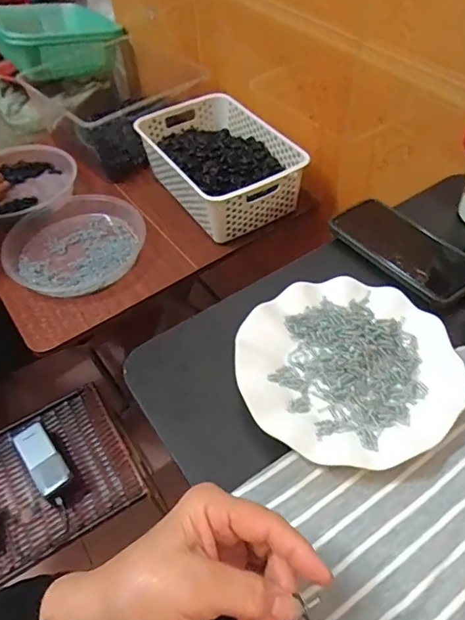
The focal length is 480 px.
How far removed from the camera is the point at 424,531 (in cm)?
34.2

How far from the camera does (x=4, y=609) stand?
1.020ft

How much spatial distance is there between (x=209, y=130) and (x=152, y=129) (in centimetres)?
12.8

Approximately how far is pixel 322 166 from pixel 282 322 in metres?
0.55

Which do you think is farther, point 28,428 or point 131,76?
point 131,76

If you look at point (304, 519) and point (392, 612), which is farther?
point (304, 519)

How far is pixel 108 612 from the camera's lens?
259 mm

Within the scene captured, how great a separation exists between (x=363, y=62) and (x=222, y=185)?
0.30 metres

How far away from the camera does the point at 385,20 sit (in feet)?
1.96

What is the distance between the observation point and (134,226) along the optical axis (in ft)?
2.91

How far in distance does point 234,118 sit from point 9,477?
79.5 centimetres

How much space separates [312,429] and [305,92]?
25.59 inches

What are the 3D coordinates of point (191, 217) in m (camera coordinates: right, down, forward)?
(-0.076, -0.173, 0.890)

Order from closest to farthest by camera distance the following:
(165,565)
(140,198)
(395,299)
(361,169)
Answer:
(165,565), (395,299), (361,169), (140,198)

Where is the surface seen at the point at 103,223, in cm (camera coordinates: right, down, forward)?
(-24.1, -16.2, 90.3)

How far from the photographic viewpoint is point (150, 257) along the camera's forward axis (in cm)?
80.5

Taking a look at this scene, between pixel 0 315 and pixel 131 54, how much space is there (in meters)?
0.74

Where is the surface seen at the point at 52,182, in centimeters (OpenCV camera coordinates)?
(-37.2, -26.5, 99.8)

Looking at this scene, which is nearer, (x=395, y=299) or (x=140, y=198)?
(x=395, y=299)

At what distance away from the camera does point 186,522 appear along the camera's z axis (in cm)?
27.6

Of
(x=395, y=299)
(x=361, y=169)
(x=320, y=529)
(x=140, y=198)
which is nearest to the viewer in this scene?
(x=320, y=529)

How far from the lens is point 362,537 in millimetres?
343

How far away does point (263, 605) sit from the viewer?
256mm
